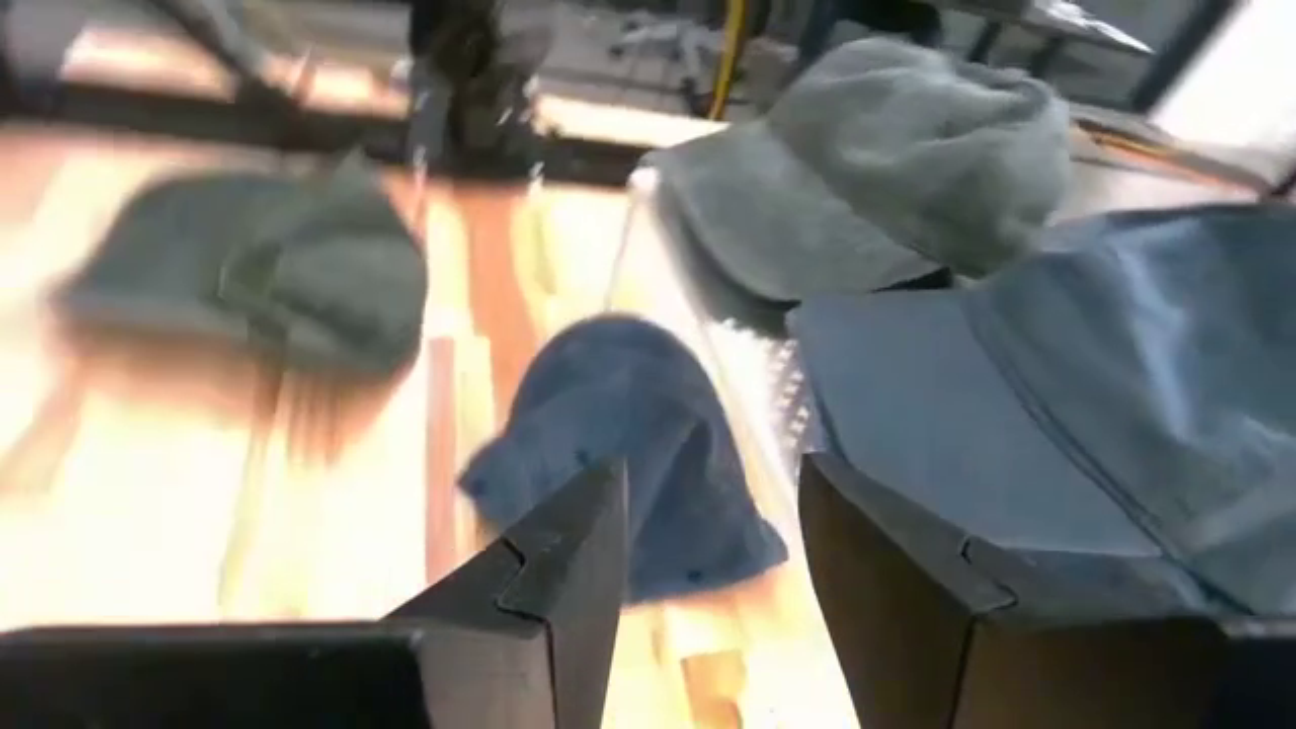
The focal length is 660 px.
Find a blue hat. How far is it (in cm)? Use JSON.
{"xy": [614, 401], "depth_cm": 41.1}
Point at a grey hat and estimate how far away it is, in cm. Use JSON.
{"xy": [258, 260], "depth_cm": 45.5}
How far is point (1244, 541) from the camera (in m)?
0.22
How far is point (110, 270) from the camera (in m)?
0.42
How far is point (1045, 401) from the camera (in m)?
0.24
